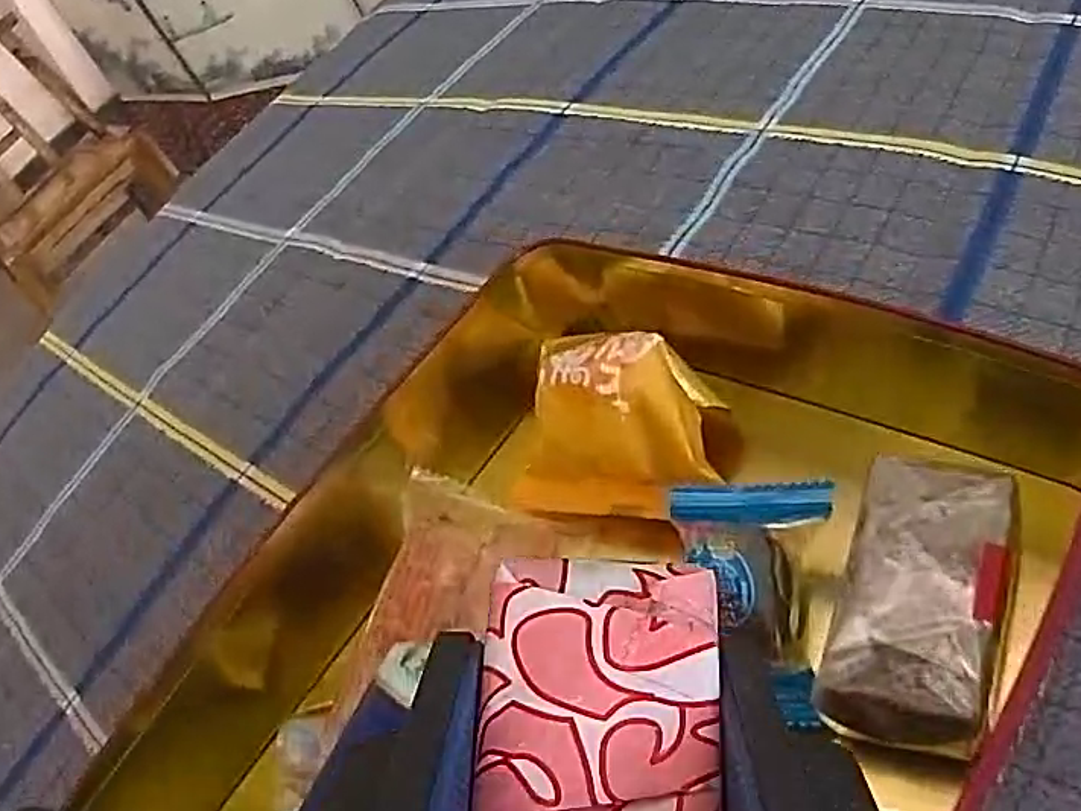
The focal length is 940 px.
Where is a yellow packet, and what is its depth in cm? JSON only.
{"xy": [631, 426], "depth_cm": 24.2}
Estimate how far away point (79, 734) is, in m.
0.281
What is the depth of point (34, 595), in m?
0.338
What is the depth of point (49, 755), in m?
0.280
